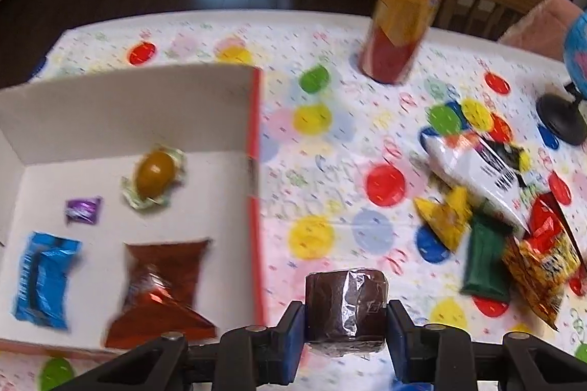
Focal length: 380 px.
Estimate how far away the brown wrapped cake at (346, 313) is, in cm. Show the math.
Physical span ≈ 3.4 cm
Endpoints: (346, 270), (347, 353)
Span in pixels = √((347 − 346)² + (353 − 270)²) = 83 px
Distance = focal length × physical span / span in pixels = 380 × 3.4 / 83 = 15.6 cm
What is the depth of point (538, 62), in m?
0.575
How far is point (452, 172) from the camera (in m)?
0.367
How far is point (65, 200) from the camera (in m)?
0.306
